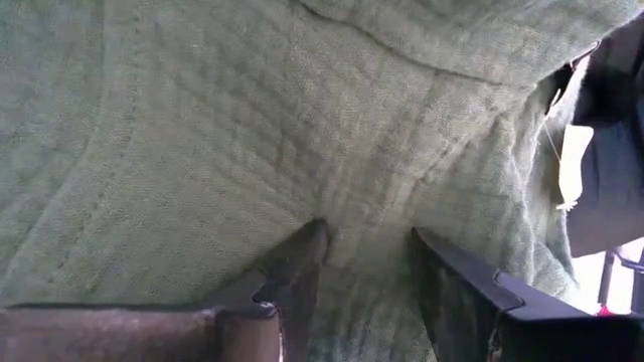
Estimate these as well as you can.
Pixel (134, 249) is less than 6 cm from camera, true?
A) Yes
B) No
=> B)
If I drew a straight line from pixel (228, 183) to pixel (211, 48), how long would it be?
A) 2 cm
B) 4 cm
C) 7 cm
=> B)
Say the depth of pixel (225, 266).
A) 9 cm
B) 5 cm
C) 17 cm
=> A)
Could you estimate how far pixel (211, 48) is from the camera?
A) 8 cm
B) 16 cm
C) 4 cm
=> A)
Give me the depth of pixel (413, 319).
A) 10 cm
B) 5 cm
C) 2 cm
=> A)
